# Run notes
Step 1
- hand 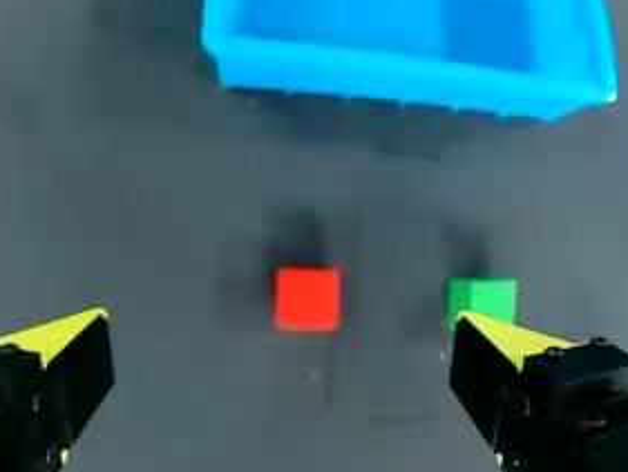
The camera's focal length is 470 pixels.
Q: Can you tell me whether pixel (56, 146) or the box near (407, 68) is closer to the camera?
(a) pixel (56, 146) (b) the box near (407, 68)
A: b
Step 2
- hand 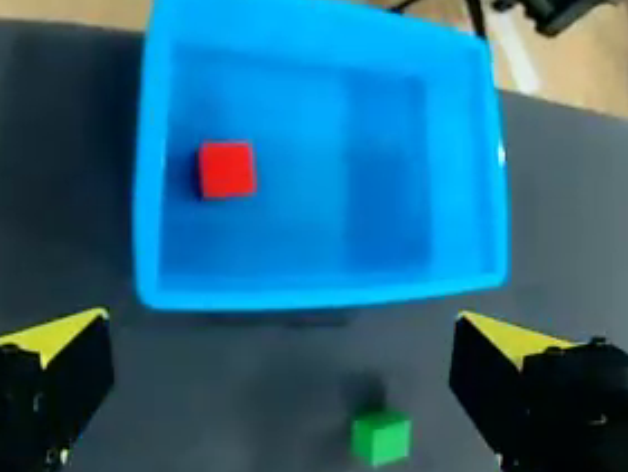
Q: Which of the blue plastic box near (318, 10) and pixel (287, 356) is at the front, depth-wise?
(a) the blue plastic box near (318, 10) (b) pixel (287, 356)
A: a
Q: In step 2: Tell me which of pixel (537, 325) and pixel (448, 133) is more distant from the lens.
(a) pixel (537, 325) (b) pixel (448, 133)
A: a
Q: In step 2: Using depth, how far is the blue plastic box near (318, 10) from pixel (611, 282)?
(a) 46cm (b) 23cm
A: a
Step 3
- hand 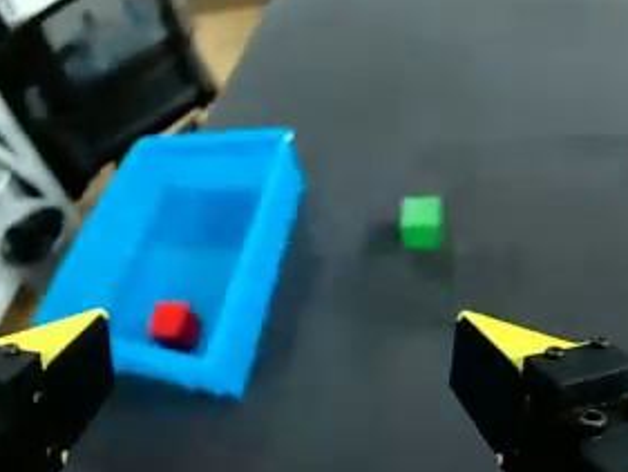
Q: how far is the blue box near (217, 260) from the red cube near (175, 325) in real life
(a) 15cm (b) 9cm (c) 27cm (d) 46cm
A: b
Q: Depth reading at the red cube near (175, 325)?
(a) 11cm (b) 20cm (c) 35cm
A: c
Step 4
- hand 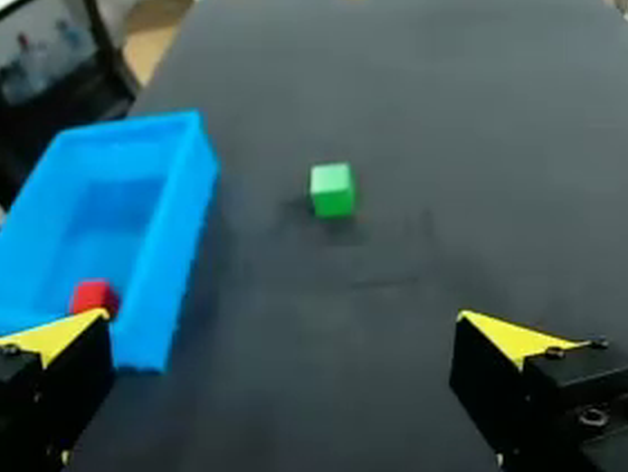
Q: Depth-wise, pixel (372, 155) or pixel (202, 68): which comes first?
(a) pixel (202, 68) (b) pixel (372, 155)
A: b
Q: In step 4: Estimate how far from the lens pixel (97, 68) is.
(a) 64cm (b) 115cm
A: b
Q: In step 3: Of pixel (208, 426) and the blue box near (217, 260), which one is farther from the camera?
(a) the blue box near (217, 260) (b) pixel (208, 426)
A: a
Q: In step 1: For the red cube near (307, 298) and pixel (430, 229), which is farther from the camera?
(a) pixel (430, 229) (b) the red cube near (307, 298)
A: a
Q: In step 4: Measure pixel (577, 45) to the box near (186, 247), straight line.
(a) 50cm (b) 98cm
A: a
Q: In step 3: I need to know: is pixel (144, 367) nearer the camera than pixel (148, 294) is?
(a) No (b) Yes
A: b
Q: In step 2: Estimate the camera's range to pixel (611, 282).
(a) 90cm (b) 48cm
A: b
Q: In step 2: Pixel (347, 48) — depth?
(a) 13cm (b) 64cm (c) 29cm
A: c
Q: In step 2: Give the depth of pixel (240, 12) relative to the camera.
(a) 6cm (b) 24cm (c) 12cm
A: b
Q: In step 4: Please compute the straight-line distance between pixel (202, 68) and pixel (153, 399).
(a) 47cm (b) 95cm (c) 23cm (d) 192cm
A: a
